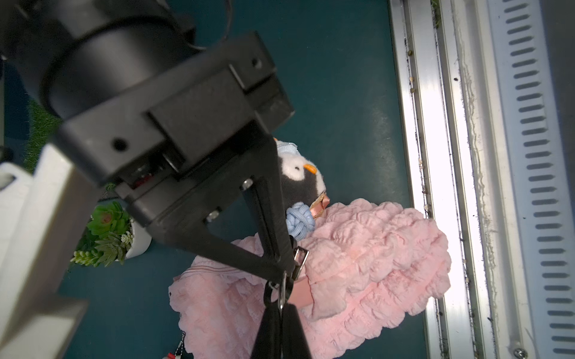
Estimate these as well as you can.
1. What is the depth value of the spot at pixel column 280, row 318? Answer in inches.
Its depth is about 3.3 inches.
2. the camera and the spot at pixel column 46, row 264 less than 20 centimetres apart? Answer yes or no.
yes
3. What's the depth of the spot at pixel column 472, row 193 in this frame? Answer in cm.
I'd say 21.5 centimetres.
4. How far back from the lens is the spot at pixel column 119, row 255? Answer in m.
0.285 metres, roughly.
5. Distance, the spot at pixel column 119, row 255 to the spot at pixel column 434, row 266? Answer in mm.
About 385 millimetres, straight-line.
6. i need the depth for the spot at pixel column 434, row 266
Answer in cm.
Maybe 18.3 centimetres.
